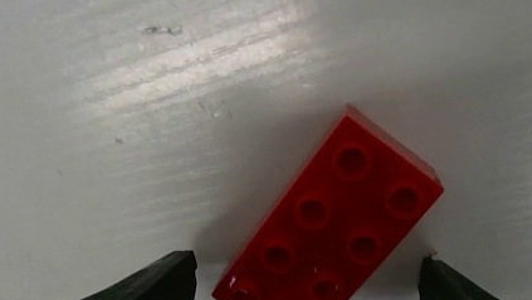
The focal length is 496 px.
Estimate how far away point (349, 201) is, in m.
0.13
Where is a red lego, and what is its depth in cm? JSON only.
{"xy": [331, 227], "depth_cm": 12.9}
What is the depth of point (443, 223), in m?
0.15
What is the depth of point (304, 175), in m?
0.12
